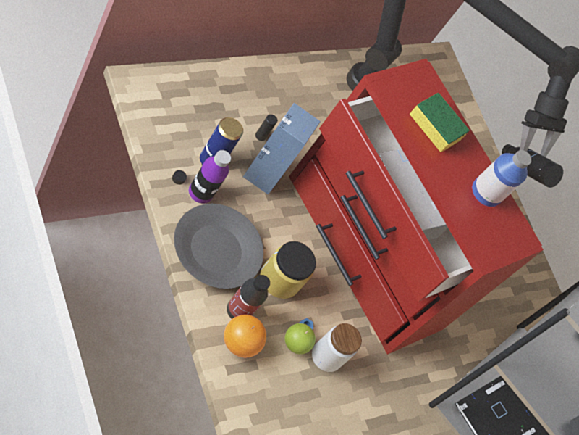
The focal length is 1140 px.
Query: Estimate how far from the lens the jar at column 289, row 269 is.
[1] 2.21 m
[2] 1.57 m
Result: 1
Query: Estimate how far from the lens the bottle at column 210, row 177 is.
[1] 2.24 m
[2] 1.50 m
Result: 1
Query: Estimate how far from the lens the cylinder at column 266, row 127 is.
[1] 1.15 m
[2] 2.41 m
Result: 2
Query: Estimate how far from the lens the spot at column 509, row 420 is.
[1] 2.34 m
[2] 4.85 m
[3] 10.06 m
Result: 1
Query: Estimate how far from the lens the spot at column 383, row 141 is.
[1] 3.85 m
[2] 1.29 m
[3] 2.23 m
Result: 3
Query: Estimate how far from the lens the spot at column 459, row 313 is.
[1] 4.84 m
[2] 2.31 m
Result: 2
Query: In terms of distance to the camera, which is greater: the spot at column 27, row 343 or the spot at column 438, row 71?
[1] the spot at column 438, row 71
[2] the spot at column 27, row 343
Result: 1
